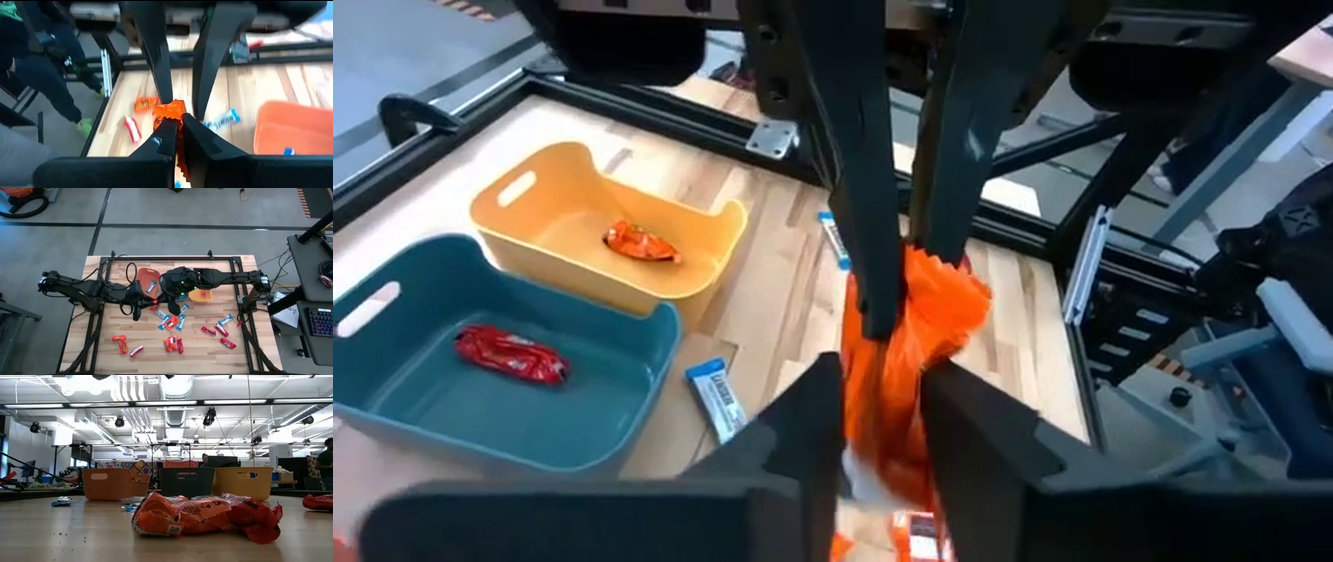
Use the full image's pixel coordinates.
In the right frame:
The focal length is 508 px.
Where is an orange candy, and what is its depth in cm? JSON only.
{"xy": [641, 241], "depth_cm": 49.3}
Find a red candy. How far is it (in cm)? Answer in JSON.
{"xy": [510, 355], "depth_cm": 38.7}
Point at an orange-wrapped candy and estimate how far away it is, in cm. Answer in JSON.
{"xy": [926, 331], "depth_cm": 9.9}
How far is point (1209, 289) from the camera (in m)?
0.702
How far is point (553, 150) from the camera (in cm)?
46.9
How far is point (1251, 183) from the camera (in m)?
3.168
